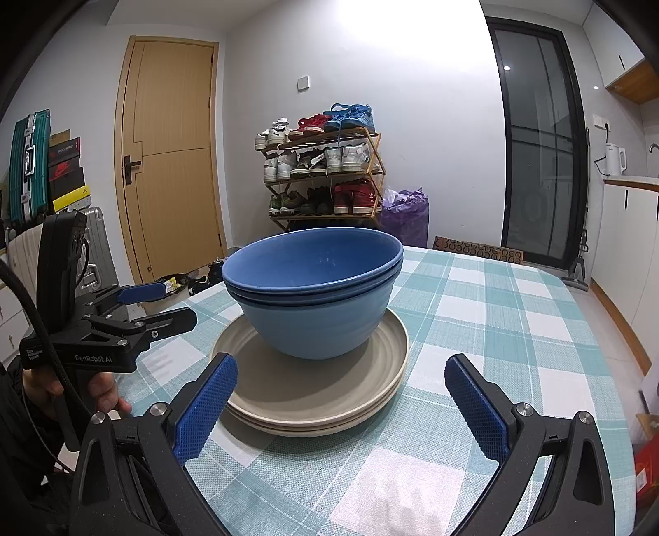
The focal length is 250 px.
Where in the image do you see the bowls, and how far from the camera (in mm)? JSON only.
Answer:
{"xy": [313, 289], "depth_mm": 159}

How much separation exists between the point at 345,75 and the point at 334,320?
5.232ft

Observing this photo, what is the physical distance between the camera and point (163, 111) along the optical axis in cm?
124.1

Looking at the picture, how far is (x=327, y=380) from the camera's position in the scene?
22.1 cm

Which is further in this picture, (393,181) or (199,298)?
(393,181)

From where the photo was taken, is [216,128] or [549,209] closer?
[549,209]

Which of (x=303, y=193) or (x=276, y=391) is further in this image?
(x=303, y=193)

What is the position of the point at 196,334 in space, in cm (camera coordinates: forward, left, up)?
(31.8, 21.0, -7.1)

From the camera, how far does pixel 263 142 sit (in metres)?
1.266

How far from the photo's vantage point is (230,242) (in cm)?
220.4

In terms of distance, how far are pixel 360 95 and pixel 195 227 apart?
1622 mm

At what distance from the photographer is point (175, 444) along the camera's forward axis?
0.053 meters

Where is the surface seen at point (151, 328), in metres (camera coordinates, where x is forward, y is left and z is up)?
(0.136, 0.130, -0.030)

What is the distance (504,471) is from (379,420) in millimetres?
170

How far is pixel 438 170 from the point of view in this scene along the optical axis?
1.141 meters

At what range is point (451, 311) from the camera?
0.355 m

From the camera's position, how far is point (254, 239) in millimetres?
2041

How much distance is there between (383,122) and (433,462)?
1451 mm
